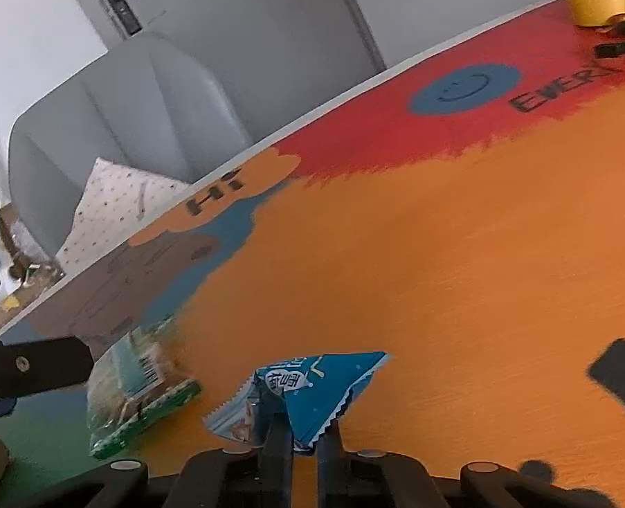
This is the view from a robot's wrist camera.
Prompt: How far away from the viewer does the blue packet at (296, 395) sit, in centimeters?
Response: Roughly 12.0cm.

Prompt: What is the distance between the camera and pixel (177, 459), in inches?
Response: Roughly 8.0in.

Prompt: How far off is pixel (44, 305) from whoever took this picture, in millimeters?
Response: Roughly 429mm.

